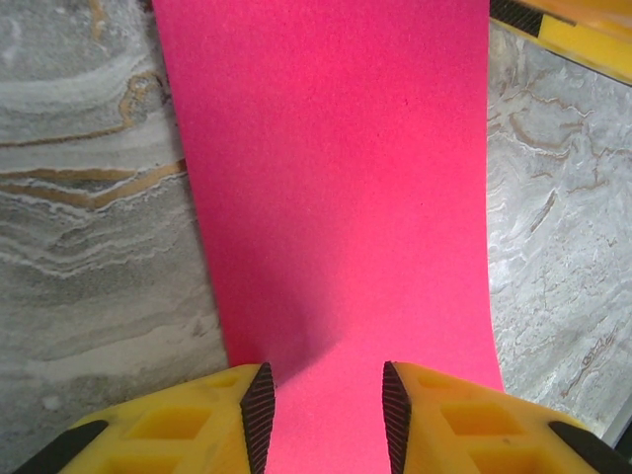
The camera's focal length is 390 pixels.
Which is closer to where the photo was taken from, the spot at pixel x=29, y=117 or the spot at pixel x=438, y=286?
The spot at pixel x=29, y=117.
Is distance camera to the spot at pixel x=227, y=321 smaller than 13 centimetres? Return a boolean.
True
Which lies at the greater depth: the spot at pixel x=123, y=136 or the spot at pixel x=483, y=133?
The spot at pixel x=483, y=133.
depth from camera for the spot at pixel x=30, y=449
About 6.8 centimetres.
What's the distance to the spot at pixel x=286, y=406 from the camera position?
About 10.0 centimetres.
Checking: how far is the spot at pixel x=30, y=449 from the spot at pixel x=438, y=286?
About 11.2 centimetres.
